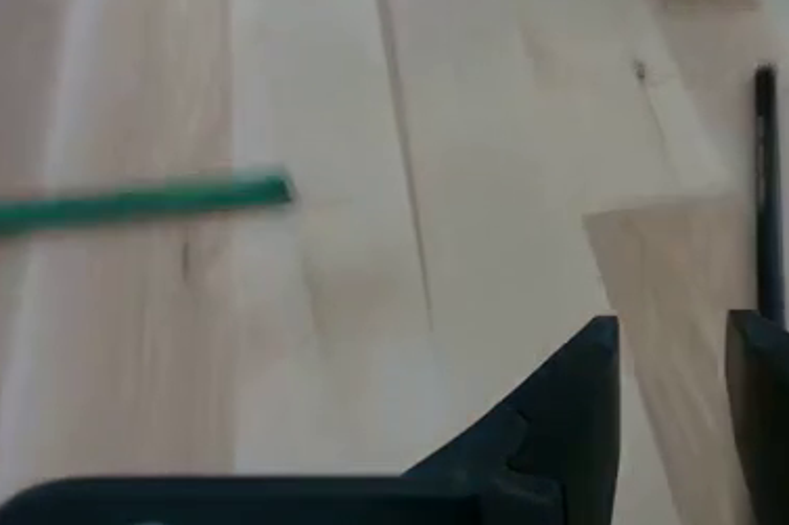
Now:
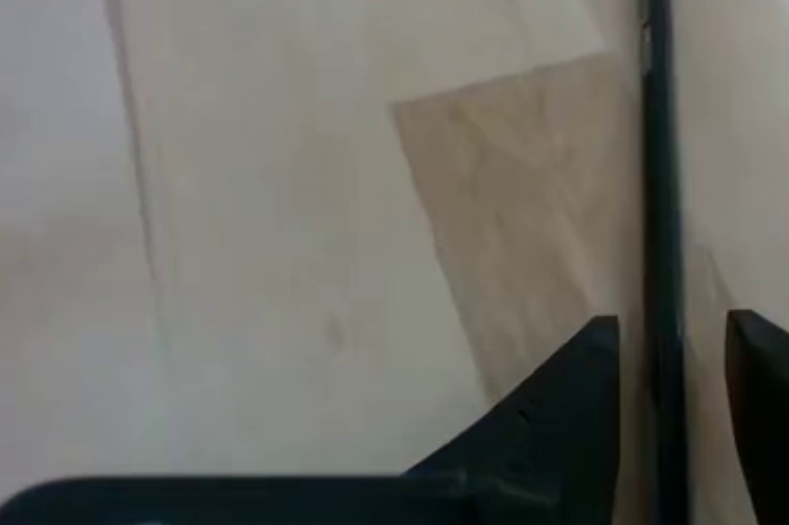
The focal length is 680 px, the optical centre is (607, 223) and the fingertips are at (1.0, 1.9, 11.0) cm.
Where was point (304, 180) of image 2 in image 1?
[525, 264]
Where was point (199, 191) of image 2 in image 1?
[457, 264]
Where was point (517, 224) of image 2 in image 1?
[670, 306]
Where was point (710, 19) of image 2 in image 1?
out of view
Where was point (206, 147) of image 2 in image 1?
[461, 233]
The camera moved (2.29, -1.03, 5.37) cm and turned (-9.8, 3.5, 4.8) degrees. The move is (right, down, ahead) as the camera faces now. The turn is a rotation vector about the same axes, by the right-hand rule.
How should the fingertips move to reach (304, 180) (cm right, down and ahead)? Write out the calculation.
Same point in image 1: (525, 264)
Lens distortion: small
Corrected for the turn = (525, 264) rotated by (9.8, -3.5, -4.8) degrees = (481, 156)
Shift in x = 481 - 304 = 177 px
Pixels from centre = 481 - 607 = -126 px
Depth = (focal length * move right - pixels from centre * move ahead) / shift = (680 * 2.29 - (-126) * 5.37) / 177 = (1557.2 - (-676.62)) / 177 = 2233.82 / 177 = 12.6 cm
Right of the camera = (x - centre x) * depth / focal length = (304 - 607) * 12.6 / 680 = -5.6 cm
Down from the camera = (y - centre y) * depth / focal length = (180 - 223) * 12.6 / 680 = -0.8 cm
From the fingertips = (right, down, depth) - fingertips = (-5.6, -0.8, 12.6) - (1.0, 1.9, 11.0) = (-6.6, -2.7, 1.6) cm
Is that point where the fingertips would close? no
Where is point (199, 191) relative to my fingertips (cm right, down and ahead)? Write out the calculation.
Same point in image 1: (457, 264)
Lens distortion: small
Corrected for the turn = (457, 264) rotated by (9.8, -3.5, -4.8) degrees = (411, 162)
Shift in x = 411 - 199 = 212 px
Pixels from centre = 411 - 607 = -196 px
Depth = (focal length * move right - pixels from centre * move ahead) / shift = (680 * 2.29 - (-196) * 5.37) / 212 = (1557.2 - (-1052.52)) / 212 = 2609.72 / 212 = 12.3 cm
Right of the camera = (x - centre x) * depth / focal length = (199 - 607) * 12.3 / 680 = -7.4 cm
Down from the camera = (y - centre y) * depth / focal length = (191 - 223) * 12.3 / 680 = -0.6 cm
From the fingertips = (right, down, depth) - fingertips = (-7.4, -0.6, 12.3) - (1.0, 1.9, 11.0) = (-8.4, -2.5, 1.3) cm
Is that point where the fingertips would close? no
